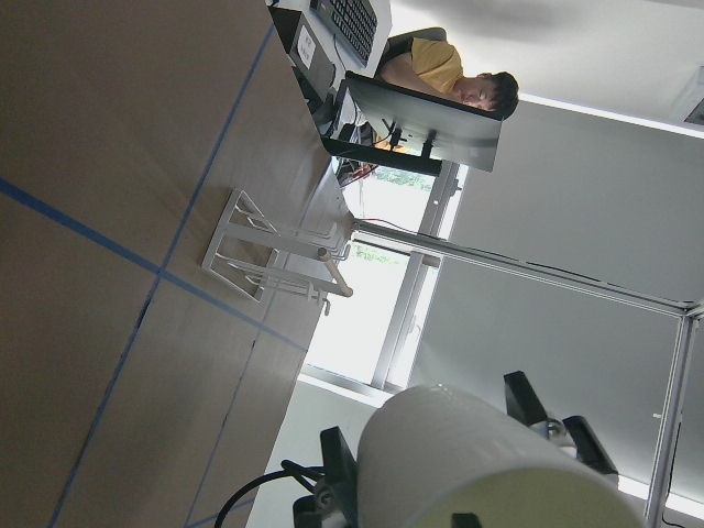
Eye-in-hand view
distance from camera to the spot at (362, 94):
1.053 meters
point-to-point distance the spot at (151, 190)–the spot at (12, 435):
0.287 meters
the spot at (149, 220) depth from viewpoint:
0.604 meters
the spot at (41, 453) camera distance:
0.538 meters
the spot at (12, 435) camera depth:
0.494 meters
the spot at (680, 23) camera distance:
1.983 meters
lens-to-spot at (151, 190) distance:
0.593 meters
